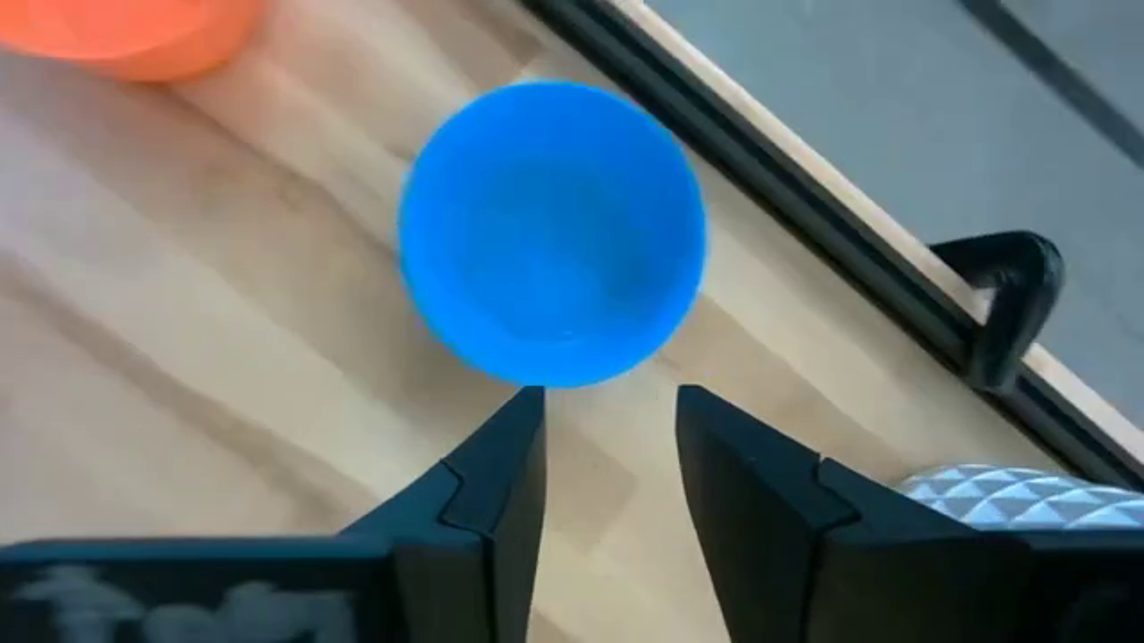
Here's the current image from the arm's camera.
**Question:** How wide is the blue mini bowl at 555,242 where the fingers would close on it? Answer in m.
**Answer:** ~0.117 m

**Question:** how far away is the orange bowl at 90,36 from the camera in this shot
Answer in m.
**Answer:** ~0.246 m

